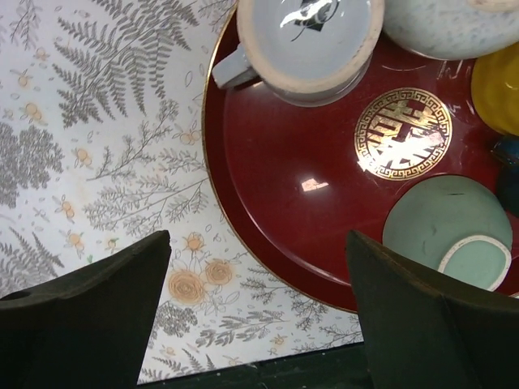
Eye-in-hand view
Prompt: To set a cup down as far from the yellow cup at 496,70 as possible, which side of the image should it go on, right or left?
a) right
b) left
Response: b

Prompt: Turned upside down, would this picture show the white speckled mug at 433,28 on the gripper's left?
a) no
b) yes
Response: b

